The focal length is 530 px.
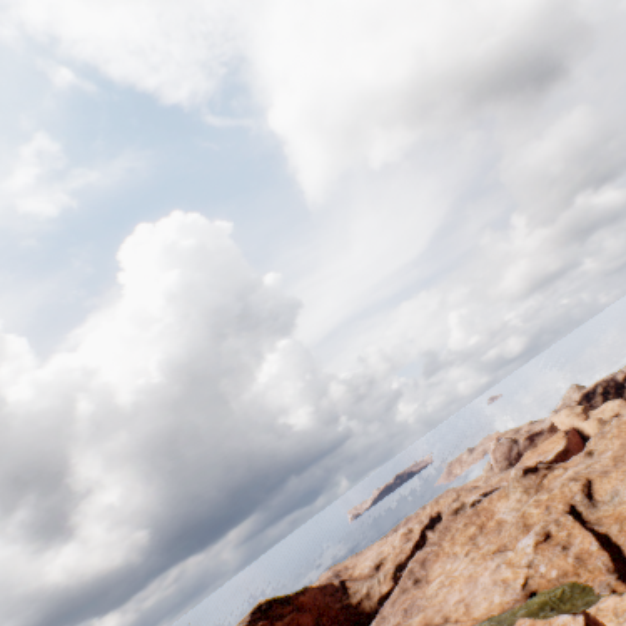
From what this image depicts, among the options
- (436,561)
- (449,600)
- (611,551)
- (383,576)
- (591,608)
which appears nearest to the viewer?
(591,608)

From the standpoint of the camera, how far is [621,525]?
36.1m

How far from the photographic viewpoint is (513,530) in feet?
154

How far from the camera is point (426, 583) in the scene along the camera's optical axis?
51.5 meters

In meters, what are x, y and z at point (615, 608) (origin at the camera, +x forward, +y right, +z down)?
(24.50, 15.17, 14.86)

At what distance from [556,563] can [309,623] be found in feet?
115

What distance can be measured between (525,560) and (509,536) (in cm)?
848

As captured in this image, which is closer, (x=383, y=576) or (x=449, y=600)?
(x=449, y=600)

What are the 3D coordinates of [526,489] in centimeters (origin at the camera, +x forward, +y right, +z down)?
(5866, 2506, 2077)

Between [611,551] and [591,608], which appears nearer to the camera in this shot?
[591,608]

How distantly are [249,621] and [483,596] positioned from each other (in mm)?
30816

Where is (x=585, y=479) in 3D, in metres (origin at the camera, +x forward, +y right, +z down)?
(43.46, 23.86, 14.71)

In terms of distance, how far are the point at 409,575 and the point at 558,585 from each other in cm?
2430

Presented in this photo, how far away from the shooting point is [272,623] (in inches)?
2316

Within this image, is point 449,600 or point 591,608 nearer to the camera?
point 591,608

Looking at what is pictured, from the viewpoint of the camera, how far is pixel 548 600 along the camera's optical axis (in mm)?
31633

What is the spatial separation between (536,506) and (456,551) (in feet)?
46.6

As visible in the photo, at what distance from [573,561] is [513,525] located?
13454 millimetres

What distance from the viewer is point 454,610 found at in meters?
39.3

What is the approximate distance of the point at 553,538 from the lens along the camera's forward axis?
38.5 m

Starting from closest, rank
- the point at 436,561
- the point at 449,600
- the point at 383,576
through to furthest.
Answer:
the point at 449,600 < the point at 436,561 < the point at 383,576

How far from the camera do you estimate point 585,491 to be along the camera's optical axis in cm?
4205

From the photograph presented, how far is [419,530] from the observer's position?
76.8 metres
